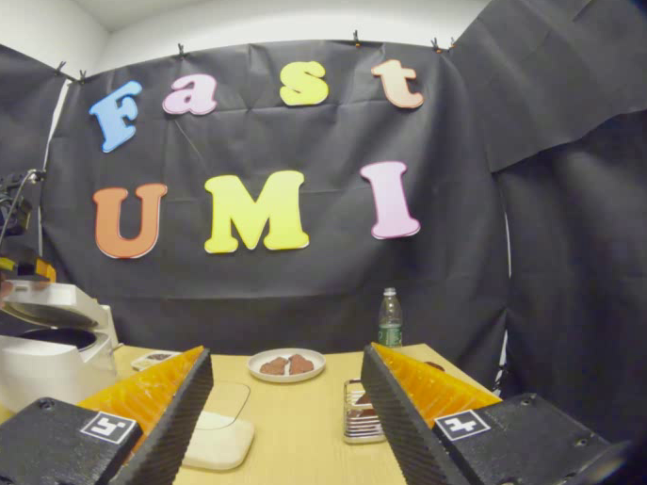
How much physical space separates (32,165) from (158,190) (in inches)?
24.40

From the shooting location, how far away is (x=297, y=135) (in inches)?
40.91

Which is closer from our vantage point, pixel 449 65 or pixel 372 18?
pixel 449 65

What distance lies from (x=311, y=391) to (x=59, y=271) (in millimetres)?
986

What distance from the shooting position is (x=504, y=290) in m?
0.989

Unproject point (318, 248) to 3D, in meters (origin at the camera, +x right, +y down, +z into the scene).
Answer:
(-0.015, 0.021, 0.995)

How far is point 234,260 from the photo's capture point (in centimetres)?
97.3

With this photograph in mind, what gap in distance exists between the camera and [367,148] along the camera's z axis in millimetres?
1049

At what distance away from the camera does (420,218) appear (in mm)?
1015

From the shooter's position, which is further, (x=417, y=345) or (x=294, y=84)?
(x=294, y=84)

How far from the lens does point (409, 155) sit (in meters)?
1.037

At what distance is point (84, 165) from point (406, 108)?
129.1 centimetres

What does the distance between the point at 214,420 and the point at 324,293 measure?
60.2cm

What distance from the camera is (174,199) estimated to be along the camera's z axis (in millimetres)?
936

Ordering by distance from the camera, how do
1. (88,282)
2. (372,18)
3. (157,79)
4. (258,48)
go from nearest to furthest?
(88,282) < (157,79) < (258,48) < (372,18)

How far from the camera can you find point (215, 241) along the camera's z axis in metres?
0.965

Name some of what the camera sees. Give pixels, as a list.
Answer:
- desk [299, 472]

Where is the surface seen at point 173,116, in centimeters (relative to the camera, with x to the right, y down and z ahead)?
(-55.4, -54.7, 94.6)
